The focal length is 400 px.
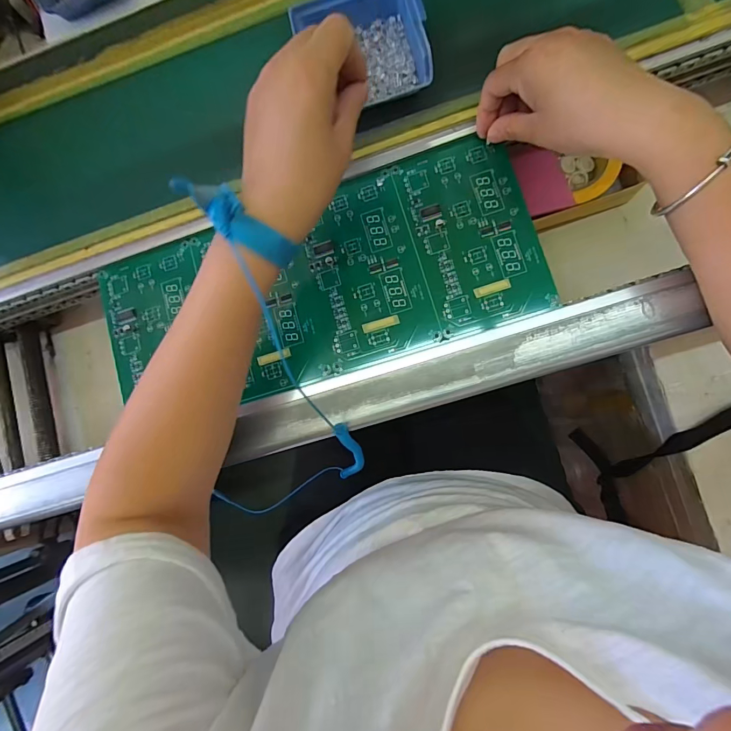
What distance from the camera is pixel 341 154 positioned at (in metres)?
0.27

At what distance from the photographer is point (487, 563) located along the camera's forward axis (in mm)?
277

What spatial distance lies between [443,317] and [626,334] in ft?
0.48

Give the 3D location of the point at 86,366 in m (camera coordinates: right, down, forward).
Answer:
(-0.356, 0.002, 0.513)

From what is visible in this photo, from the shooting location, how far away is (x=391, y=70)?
0.36 m

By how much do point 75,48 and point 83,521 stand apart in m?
0.62

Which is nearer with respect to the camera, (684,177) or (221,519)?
(684,177)

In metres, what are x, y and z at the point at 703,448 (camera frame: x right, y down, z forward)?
(0.423, 0.103, 0.502)

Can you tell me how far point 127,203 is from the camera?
543 mm

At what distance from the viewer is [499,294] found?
1.139ft

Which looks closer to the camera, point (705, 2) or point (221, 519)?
point (705, 2)

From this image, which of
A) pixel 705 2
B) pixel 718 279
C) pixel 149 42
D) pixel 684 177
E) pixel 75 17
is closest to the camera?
pixel 684 177

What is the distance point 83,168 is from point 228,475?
1.395ft

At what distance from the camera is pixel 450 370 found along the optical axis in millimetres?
333

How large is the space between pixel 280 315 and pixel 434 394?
0.16m

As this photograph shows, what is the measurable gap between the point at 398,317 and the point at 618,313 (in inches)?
6.97

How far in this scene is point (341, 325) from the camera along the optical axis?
362mm

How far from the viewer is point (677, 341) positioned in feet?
1.68

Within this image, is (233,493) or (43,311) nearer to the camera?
(43,311)

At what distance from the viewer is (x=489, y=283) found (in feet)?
1.15

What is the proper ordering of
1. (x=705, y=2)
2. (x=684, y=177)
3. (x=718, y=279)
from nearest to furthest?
(x=684, y=177), (x=718, y=279), (x=705, y=2)

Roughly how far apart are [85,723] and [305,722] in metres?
0.10

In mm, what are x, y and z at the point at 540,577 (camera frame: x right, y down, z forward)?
(115, 139, 263)
